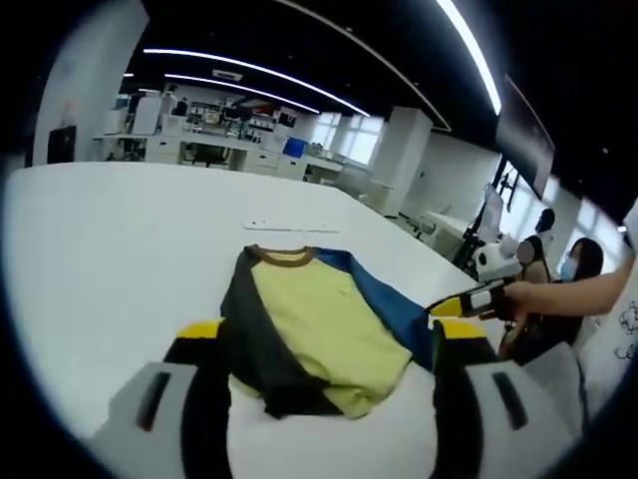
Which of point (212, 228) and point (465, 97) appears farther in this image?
point (465, 97)

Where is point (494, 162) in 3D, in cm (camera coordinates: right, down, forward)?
(395.0, -171.1, 362.0)

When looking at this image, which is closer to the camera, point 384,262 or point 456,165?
point 384,262

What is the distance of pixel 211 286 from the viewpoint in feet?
0.925

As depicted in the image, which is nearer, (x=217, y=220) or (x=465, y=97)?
(x=217, y=220)

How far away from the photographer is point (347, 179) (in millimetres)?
2876

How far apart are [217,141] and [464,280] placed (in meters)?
2.678

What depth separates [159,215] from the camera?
0.383 metres

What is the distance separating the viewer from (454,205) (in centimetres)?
448.2

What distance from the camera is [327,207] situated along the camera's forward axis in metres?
0.882

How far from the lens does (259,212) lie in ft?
1.961

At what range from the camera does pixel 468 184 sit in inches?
165.07

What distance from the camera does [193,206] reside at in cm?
48.8

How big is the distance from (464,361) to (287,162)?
2652 millimetres

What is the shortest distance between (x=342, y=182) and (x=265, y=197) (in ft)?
7.425

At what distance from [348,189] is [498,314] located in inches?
107.99

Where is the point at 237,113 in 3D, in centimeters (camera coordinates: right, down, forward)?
(-256.0, -340.5, 482.5)
